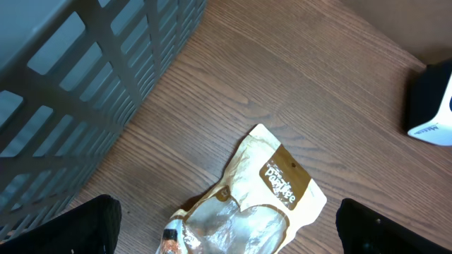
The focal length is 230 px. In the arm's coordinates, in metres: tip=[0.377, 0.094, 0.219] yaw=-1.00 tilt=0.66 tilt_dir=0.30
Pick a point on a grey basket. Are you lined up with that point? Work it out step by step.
Grey basket: pixel (90, 50)
Spot straight below the gripper: (192, 180)
Error right in the picture ≈ -0.064 m
Error up in the picture ≈ 0.073 m
Picture right, in the arm's axes = (cos(yaw), sin(yaw)) = (cos(-1.00), sin(-1.00)) = (0.540, -0.841)
Picture up, in the arm's axes = (-sin(yaw), cos(yaw)) = (0.841, 0.540)
Move = error right · picture right + error up · picture up = -0.064 · (0.540, -0.841) + 0.073 · (0.841, 0.540) = (0.027, 0.093) m
New position = tip + move = (0.377, 0.094) + (0.027, 0.093) = (0.404, 0.187) m
Distance to move = √(0.027² + 0.093²) = 0.097 m
Lined up (within 0.02 m)? 0.097 ≥ 0.02, so no
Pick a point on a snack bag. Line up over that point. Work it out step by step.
Snack bag: pixel (265, 200)
Spot straight below the gripper: (192, 180)
Error right in the picture ≈ 0.092 m
Error up in the picture ≈ -0.023 m
Picture right, in the arm's axes = (cos(yaw), sin(yaw)) = (cos(-1.00), sin(-1.00)) = (0.540, -0.841)
Picture up, in the arm's axes = (-sin(yaw), cos(yaw)) = (0.841, 0.540)
Move = error right · picture right + error up · picture up = 0.092 · (0.540, -0.841) + (-0.023) · (0.841, 0.540) = (0.030, -0.090) m
New position = tip + move = (0.377, 0.094) + (0.030, -0.090) = (0.407, 0.004) m
Distance to move = √(0.030² + (-0.090)²) = 0.095 m
Lined up before the move (within 0.02 m)? 0.095 ≥ 0.02, so no
